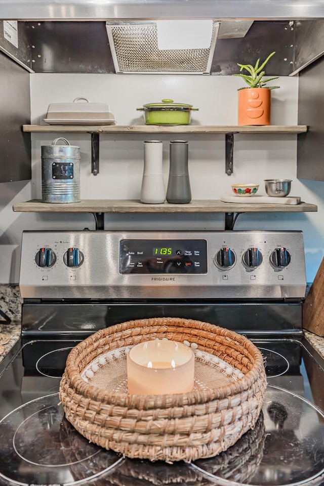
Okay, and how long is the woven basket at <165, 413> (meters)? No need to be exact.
about 0.4 meters
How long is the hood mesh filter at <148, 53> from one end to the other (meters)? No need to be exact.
about 0.3 meters
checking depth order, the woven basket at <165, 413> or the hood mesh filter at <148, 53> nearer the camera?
the woven basket
